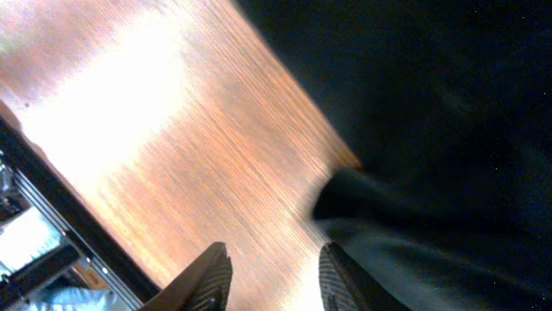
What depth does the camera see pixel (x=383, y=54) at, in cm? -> Around 9.5 centimeters.
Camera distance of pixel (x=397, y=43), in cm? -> Somewhere near 9.2 centimeters.
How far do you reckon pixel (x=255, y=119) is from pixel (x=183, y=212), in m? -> Somewhere around 0.110 meters.
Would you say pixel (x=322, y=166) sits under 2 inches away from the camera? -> No.
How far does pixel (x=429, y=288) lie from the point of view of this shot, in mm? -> Its depth is about 112 millimeters.
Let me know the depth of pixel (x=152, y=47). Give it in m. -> The depth is 0.147 meters.
